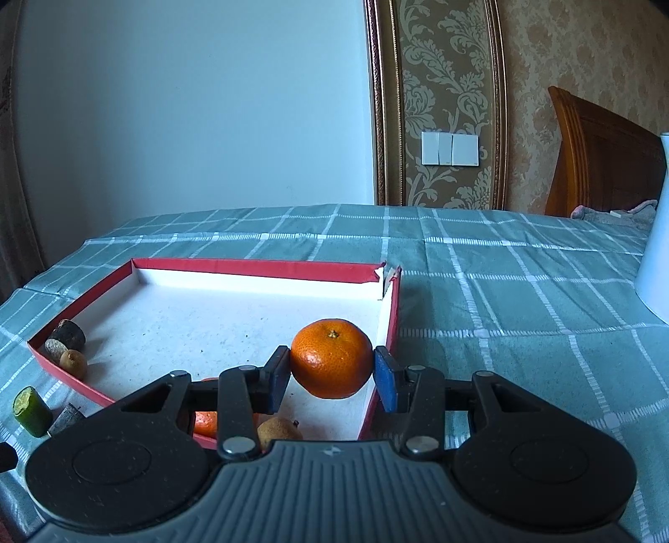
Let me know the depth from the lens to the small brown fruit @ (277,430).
5.7 in or so.
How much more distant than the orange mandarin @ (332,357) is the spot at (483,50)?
The spot at (483,50) sits 19.2 in further back.
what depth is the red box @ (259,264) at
Around 12.0 in.
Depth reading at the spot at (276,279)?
It's about 11.9 in away.
